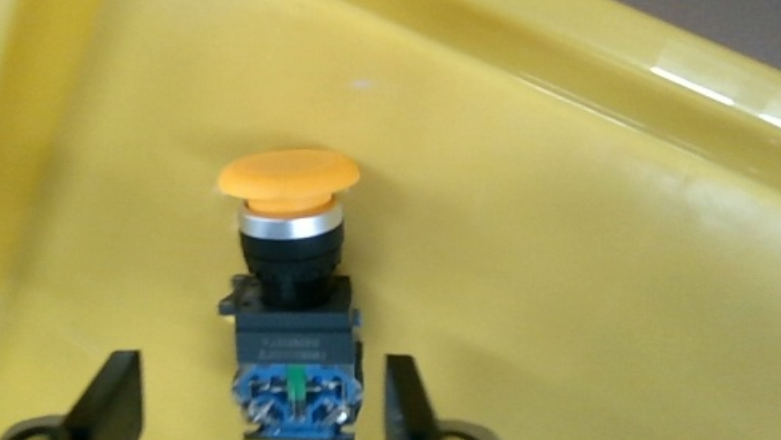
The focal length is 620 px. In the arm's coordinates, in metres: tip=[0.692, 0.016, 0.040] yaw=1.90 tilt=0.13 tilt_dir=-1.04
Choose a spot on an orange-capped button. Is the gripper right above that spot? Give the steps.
Orange-capped button: pixel (291, 299)
Where the gripper would land: (273, 363)
Gap right in the image ≈ 0.005 m
Gap up in the image ≈ 0.018 m
Image right, in the arm's axes = (cos(yaw), sin(yaw)) = (cos(1.90), sin(1.90)) = (-0.323, 0.946)
Image up, in the arm's axes = (-sin(yaw), cos(yaw)) = (-0.946, -0.323)
Move = gap right × image right + gap up × image up = 0.005 × (-0.323, 0.946) + 0.018 × (-0.946, -0.323) = (-0.019, -0.001) m
New position = tip + move = (0.692, 0.016) + (-0.019, -0.001) = (0.673, 0.015) m
Length of the move = √((-0.019)² + (-0.001)²) = 0.019 m
Lined up (within 0.02 m)? 0.019 < 0.02, so yes
